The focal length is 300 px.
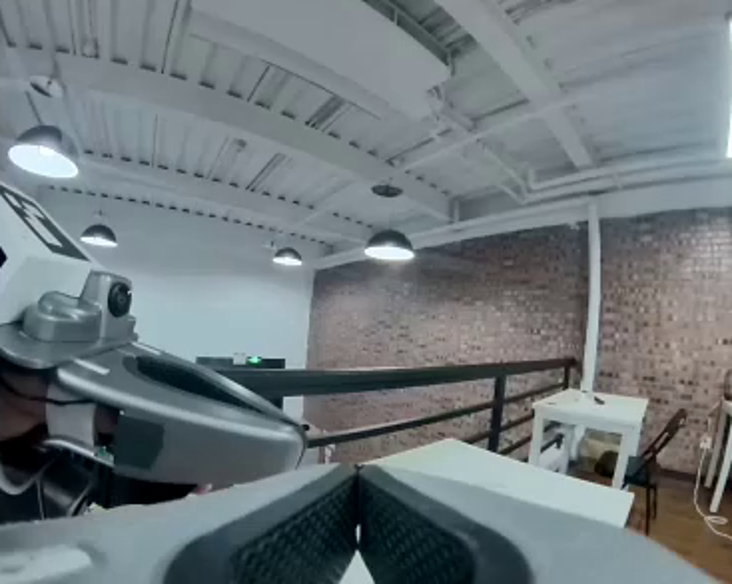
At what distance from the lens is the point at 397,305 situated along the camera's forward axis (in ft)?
14.076

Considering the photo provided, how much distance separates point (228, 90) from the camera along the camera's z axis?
85.37 inches

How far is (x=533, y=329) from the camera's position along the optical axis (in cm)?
274.8

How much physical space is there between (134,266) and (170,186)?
5.619 ft

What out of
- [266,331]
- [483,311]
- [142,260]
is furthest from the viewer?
[266,331]

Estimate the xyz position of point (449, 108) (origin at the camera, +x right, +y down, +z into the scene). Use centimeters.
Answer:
(66.6, -147.1, 217.3)

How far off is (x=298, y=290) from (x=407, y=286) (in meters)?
2.452

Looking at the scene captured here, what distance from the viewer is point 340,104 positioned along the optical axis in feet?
7.666

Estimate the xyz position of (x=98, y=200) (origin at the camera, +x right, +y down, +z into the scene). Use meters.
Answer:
(-4.248, -1.559, 3.760)

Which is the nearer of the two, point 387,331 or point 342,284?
point 387,331

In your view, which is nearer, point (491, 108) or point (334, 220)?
point (491, 108)

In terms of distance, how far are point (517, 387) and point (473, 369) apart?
1741 mm

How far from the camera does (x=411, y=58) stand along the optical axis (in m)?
1.544

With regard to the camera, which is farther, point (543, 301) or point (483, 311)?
point (483, 311)

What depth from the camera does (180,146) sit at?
2850 mm

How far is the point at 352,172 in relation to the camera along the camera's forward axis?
9.392 feet

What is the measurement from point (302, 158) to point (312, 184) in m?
1.032

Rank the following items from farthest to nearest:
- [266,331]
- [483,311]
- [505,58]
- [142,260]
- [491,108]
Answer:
[266,331]
[142,260]
[483,311]
[491,108]
[505,58]

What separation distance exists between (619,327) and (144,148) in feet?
16.847

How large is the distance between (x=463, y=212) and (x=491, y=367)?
102.00 inches

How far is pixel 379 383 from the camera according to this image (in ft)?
3.665

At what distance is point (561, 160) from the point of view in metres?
2.516

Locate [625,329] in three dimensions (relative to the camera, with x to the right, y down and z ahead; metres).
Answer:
(2.172, 0.276, 2.042)
